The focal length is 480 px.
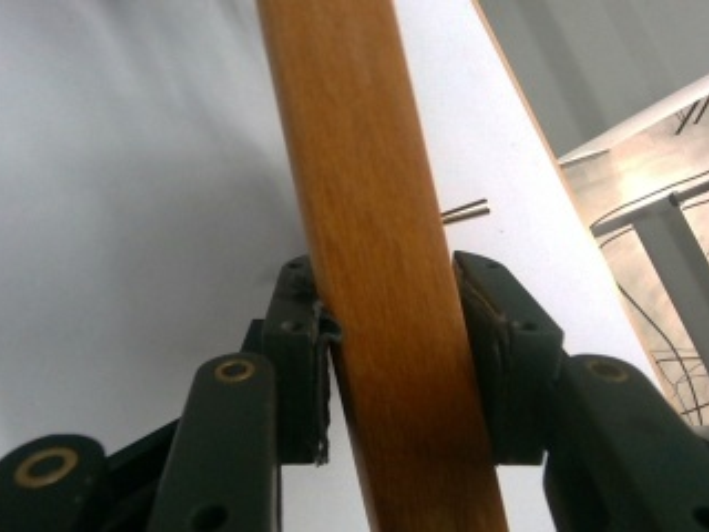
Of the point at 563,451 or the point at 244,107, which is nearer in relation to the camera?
the point at 563,451

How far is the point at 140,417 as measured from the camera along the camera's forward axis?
0.165 m

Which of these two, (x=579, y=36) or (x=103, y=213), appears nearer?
(x=103, y=213)

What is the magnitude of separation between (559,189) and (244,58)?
305 mm

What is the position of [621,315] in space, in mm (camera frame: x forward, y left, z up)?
(423, -234, -44)

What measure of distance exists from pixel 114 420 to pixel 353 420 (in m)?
0.115

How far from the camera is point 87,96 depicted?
0.193 meters

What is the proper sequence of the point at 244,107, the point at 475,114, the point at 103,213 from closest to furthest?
1. the point at 103,213
2. the point at 244,107
3. the point at 475,114

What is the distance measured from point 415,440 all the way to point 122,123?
0.597ft

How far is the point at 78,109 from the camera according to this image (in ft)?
0.619

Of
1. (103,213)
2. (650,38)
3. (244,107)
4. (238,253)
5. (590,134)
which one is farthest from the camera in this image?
(590,134)

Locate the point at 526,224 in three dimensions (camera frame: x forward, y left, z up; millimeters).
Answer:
(373, -132, 32)

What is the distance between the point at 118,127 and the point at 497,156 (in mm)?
281

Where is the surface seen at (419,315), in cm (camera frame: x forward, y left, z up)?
(8.1, -1.1, -0.8)

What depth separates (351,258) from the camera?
8.1 centimetres

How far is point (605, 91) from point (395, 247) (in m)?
1.700

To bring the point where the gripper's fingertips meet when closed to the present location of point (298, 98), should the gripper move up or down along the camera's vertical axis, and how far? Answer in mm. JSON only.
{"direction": "up", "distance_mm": 35}

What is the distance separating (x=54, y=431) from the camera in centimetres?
14.9

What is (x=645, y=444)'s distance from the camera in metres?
0.057

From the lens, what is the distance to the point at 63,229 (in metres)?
0.170

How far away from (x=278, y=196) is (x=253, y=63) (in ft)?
0.259

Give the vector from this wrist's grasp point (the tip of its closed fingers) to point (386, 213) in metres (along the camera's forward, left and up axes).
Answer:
(-0.031, 0.002, 0.015)

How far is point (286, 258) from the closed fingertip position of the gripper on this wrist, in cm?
12.1

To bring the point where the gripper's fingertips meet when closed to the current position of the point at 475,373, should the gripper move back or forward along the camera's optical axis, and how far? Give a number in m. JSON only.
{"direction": "back", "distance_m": 0.031}

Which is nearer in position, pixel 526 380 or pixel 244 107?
pixel 526 380

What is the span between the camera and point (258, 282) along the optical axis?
212mm

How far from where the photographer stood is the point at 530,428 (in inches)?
3.08
